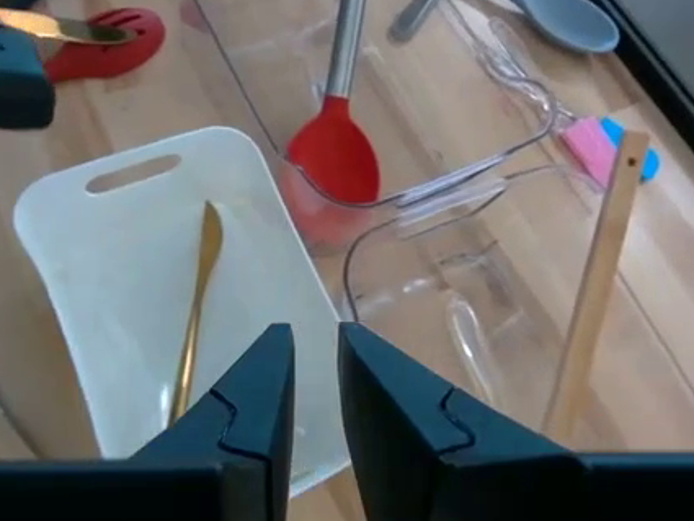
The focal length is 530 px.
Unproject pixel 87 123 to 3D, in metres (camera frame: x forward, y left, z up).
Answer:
(0.365, 0.188, 0.100)

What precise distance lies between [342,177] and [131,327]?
176mm

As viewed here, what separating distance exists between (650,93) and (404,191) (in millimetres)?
265

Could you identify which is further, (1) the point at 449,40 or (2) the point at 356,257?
(1) the point at 449,40

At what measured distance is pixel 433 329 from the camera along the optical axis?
0.382m

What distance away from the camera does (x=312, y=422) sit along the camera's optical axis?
0.304 meters

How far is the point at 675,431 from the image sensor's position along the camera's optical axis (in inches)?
15.88

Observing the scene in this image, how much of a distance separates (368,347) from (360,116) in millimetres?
356

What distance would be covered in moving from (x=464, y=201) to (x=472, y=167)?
0.106ft

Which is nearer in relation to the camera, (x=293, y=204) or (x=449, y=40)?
(x=293, y=204)

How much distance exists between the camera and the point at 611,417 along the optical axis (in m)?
0.394

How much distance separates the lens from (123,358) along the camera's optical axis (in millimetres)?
314

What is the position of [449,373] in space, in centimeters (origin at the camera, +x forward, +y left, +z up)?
(37.4, -6.8, -7.6)

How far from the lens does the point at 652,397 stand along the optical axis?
1.338 feet

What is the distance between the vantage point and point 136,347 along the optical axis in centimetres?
31.8

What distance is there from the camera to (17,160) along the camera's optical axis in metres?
0.342

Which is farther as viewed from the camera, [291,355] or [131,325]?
[131,325]
